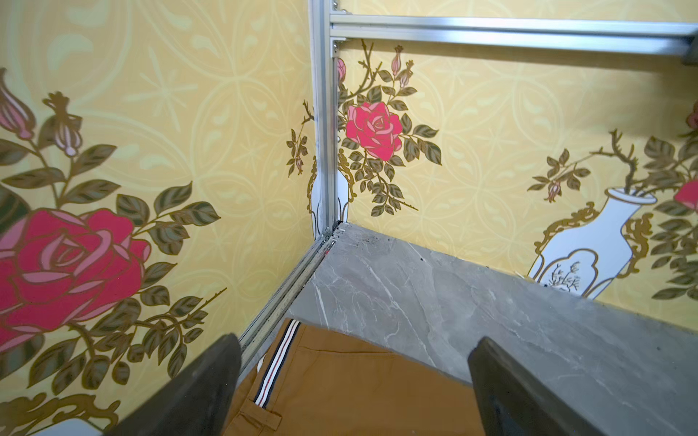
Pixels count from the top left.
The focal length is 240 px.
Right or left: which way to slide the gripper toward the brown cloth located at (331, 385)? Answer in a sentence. For alignment with the brown cloth located at (331, 385), the direction of travel is left.
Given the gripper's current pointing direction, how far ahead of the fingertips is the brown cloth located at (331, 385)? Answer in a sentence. Along the tool axis, the brown cloth located at (331, 385) sits beyond the tool tip by 139 millimetres.
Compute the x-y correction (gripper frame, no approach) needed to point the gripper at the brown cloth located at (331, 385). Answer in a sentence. The alignment correction needed for the brown cloth located at (331, 385) in the gripper's frame is 27 millimetres to the left and 268 millimetres down.
